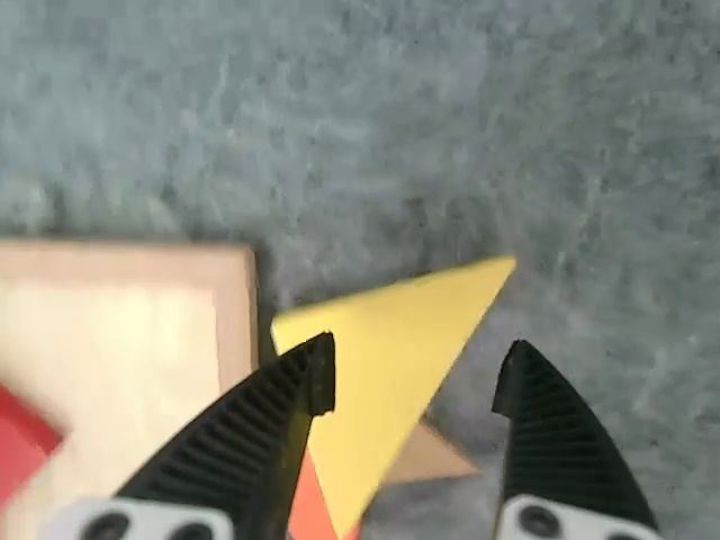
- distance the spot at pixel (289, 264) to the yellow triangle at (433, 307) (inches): 1.7
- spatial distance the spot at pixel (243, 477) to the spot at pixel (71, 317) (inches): 3.9
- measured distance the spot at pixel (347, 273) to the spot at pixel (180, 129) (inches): 2.4
